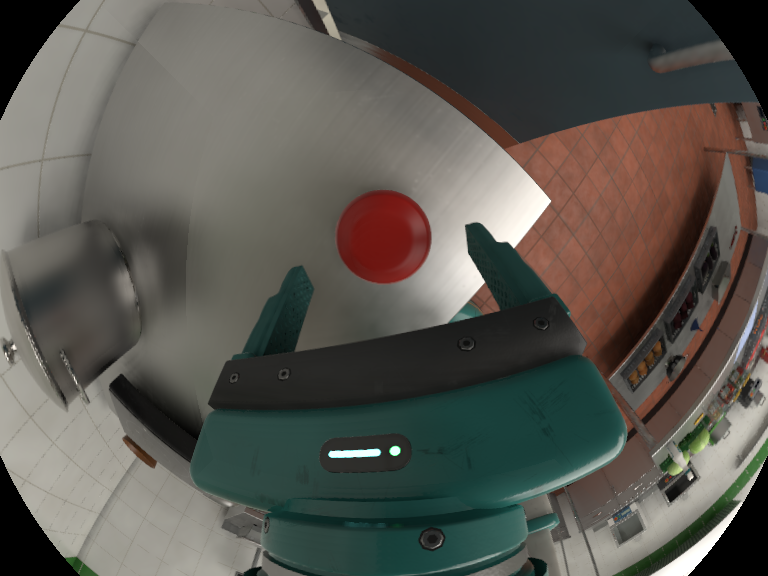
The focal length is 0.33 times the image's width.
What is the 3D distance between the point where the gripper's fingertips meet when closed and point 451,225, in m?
0.083

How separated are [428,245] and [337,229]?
0.057 meters

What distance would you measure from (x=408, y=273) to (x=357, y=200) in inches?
2.17

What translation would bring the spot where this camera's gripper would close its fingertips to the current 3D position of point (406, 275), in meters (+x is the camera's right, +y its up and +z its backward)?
(0.014, -0.010, -0.007)

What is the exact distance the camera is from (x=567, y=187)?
950 millimetres

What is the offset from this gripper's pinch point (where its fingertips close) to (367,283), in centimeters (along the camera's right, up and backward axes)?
(-1.5, -1.4, -7.3)

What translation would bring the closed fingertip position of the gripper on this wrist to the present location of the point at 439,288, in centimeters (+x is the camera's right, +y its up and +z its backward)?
(5.0, -1.9, -7.2)

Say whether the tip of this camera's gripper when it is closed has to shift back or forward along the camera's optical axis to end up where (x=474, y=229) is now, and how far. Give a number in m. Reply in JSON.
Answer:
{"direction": "back", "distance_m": 0.021}

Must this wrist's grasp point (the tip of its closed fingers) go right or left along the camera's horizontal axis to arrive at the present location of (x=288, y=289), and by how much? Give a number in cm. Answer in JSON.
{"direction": "left", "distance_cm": 5.3}

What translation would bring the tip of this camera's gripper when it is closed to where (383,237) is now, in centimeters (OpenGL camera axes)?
(-0.1, 1.2, 0.4)

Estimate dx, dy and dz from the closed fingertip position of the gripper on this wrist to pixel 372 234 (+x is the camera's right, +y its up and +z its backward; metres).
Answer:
(-0.007, 0.013, 0.005)

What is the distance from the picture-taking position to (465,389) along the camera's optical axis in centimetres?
5.0

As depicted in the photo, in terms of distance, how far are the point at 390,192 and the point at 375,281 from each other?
5.7 centimetres

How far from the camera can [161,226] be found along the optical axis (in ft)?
0.692

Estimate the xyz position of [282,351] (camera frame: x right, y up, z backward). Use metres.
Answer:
(-0.048, -0.030, -0.109)

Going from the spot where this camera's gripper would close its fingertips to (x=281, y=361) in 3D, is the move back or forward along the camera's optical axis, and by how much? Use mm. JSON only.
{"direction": "back", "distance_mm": 82}

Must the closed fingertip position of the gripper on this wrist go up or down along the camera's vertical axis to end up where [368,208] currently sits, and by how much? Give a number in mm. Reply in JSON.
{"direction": "up", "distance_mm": 28}

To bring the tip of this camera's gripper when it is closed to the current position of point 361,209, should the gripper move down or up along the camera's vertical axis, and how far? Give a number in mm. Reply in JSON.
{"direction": "up", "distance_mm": 28}

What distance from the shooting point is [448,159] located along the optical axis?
0.597ft

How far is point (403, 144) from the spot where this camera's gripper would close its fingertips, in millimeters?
102
